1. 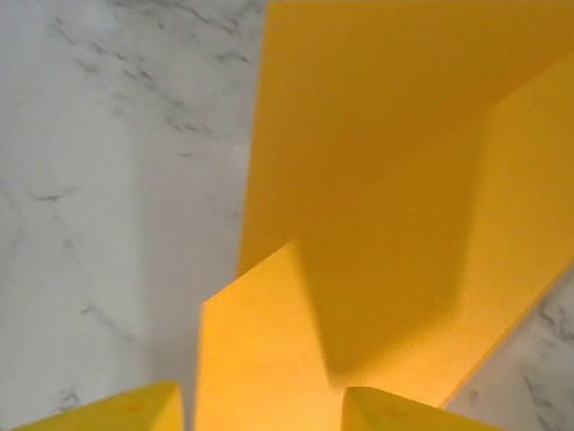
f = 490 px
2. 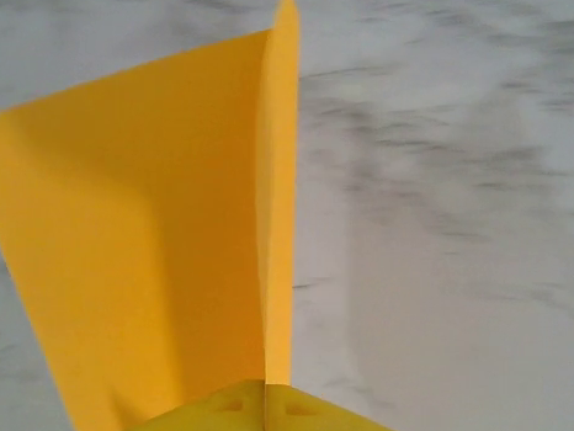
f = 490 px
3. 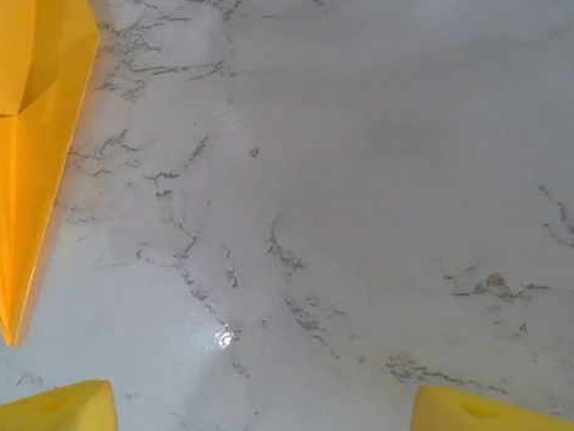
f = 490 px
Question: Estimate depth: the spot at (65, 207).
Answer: 198 millimetres

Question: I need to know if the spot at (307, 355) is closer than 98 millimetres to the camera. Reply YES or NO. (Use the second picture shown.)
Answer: NO

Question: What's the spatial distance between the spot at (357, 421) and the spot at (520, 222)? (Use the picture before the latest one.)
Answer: 122 millimetres

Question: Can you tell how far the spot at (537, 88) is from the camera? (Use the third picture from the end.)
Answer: 83 millimetres

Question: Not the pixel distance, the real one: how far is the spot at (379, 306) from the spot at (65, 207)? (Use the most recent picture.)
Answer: 136 millimetres

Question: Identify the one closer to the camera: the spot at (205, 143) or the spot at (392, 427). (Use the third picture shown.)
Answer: the spot at (392, 427)

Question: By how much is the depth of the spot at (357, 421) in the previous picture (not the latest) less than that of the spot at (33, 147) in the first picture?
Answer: 85 millimetres

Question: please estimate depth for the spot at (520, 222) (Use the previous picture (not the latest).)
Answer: 170 millimetres

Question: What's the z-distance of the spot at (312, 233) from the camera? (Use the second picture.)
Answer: 198 millimetres

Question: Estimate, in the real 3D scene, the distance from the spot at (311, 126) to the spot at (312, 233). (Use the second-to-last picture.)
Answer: 45 millimetres

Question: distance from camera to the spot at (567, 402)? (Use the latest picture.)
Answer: 120 millimetres

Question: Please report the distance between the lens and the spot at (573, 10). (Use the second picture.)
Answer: 172 millimetres

